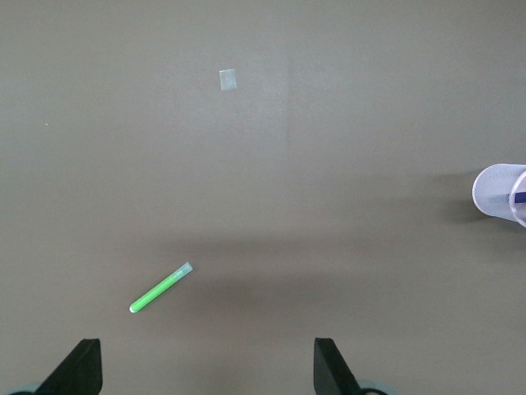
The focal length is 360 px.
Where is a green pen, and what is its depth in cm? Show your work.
Pixel: (160, 289)
Edge pixels: (129, 311), (191, 265)
Size in the image = sqrt((191 - 129)^2 + (311 - 265)^2) = 77 px
Actual size ≈ 13.8 cm
Depth = focal length * actual size / size in the image = 360 * 13.8 / 77 = 64.5 cm
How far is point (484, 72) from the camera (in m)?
0.525
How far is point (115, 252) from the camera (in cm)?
61.4
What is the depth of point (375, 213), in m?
0.571
